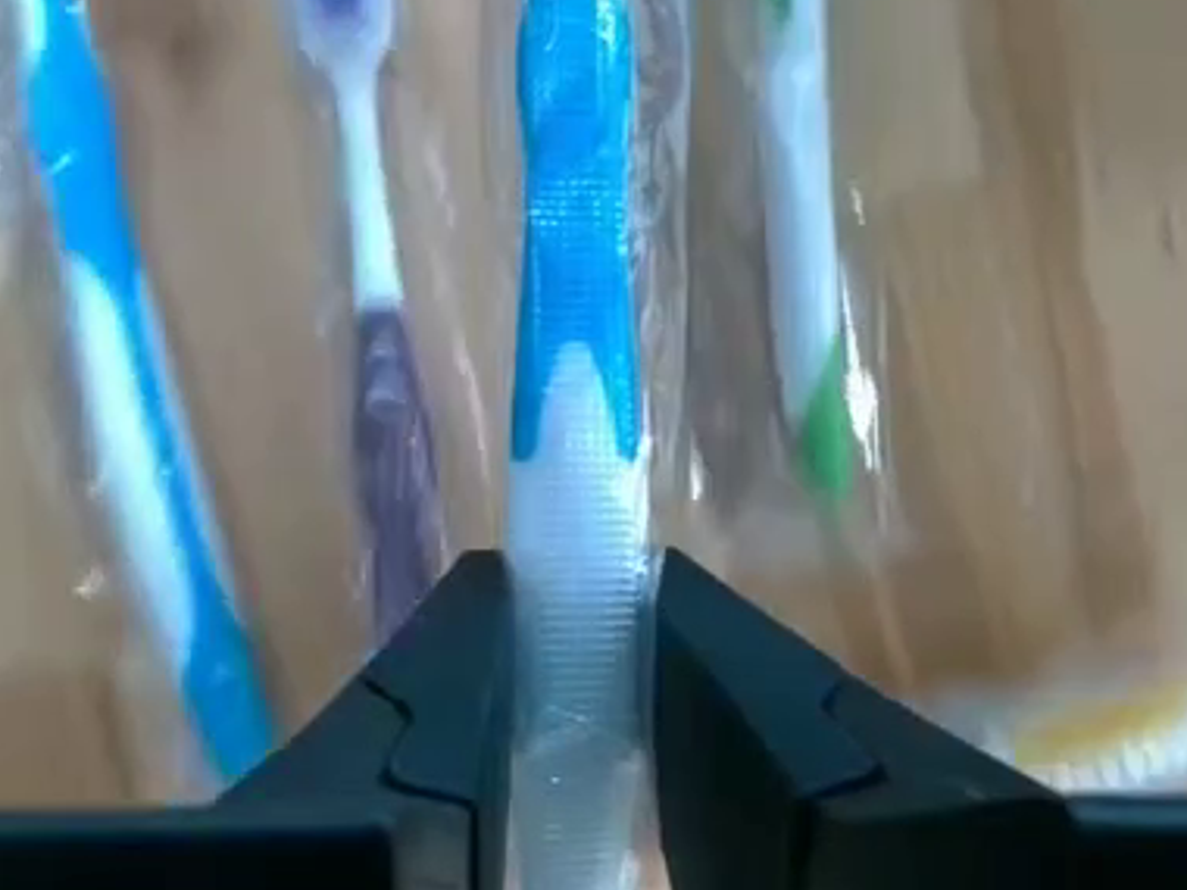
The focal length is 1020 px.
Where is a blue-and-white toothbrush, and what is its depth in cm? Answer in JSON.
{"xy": [142, 445], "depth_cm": 15.0}
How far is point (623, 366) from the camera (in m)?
0.102
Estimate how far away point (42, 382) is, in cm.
15.5
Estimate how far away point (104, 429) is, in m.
0.149
